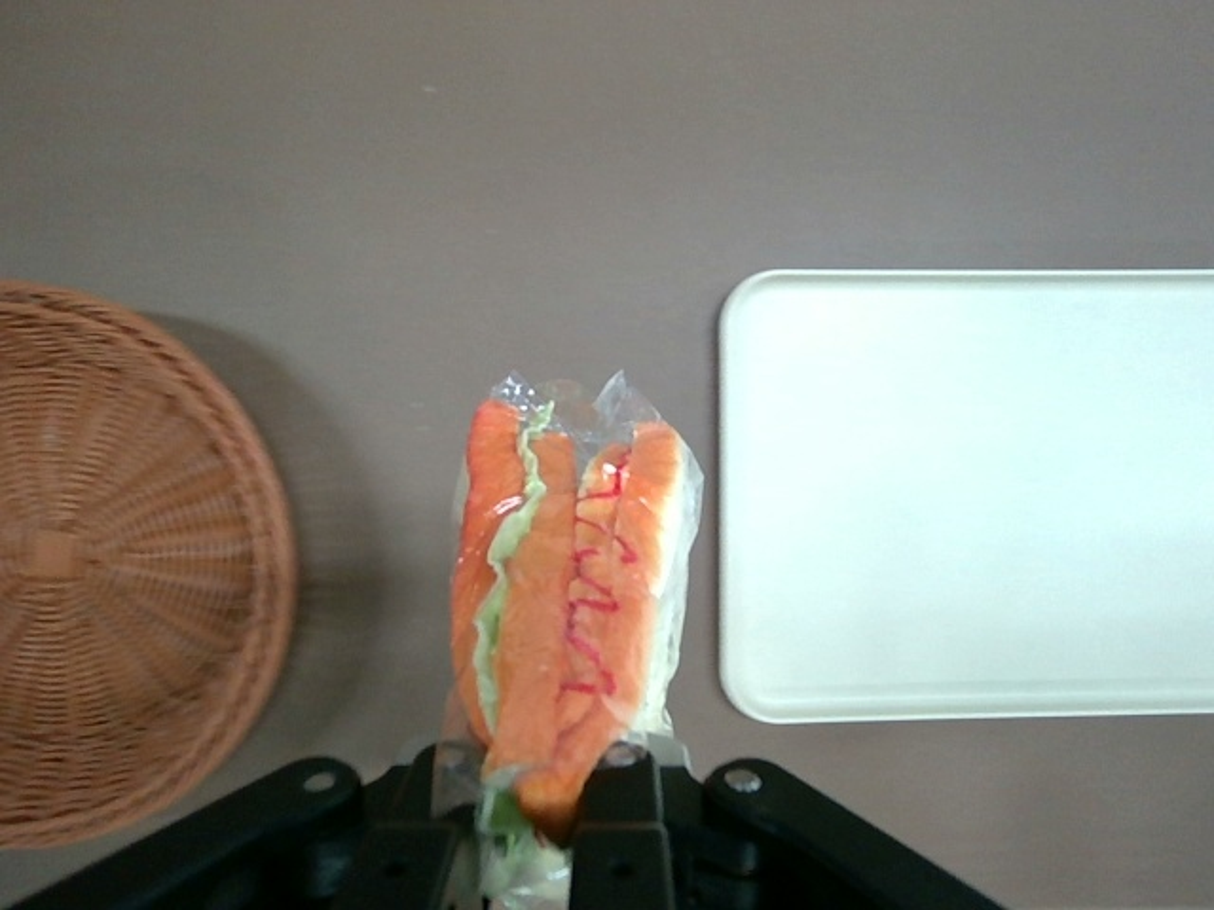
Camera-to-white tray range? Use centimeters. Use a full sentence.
In this image, the depth of the white tray is roughly 44.1 cm.

